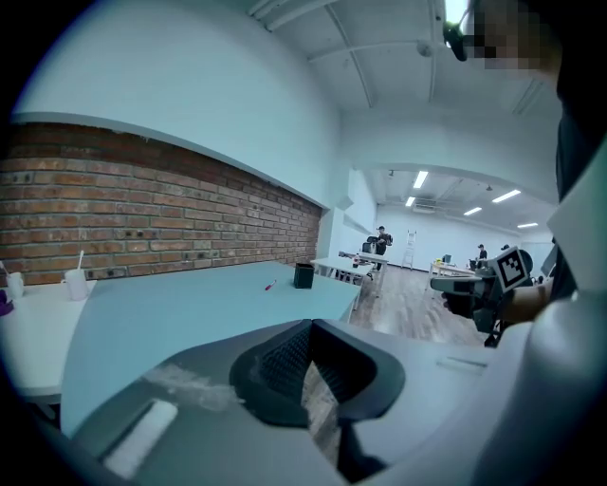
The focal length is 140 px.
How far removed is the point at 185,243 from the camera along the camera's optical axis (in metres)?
0.644

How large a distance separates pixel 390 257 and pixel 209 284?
6.150 metres

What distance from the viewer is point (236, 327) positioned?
36.3 centimetres

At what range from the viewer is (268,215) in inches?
45.57

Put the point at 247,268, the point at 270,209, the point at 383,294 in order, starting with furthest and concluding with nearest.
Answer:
the point at 383,294, the point at 270,209, the point at 247,268

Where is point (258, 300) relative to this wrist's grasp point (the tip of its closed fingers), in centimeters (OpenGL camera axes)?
(-20.2, -16.2, -44.0)

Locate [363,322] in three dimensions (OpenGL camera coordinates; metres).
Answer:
(0.747, -0.968, -1.667)

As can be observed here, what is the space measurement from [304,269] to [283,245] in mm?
713

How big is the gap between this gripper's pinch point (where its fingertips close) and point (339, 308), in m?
0.521

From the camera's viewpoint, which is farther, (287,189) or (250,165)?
(287,189)

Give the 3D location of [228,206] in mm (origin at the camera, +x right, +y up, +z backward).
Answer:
(-498, 264, -834)

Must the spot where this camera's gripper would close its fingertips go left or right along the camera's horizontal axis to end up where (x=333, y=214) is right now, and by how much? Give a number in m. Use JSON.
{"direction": "right", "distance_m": 0.355}

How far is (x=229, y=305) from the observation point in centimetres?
47.0

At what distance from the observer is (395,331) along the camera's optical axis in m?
1.458

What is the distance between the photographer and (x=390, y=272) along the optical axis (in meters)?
4.600

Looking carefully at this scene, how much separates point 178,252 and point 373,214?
556.5cm

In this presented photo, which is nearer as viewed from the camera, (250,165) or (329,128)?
(250,165)

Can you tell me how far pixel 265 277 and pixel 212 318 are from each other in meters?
0.451

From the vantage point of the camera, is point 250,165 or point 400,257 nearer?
point 250,165

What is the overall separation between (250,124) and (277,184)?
1.602 ft

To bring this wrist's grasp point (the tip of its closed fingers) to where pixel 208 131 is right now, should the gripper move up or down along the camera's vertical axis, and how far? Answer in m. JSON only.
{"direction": "up", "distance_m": 0.630}

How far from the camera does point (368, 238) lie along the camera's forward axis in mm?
3450

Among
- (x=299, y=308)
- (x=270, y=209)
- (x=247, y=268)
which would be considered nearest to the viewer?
(x=299, y=308)

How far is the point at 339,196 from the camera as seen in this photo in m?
1.786

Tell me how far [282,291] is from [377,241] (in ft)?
11.131

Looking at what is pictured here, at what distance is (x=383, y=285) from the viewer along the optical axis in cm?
323.4

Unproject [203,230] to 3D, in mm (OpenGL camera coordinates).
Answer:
(-592, 101, -724)
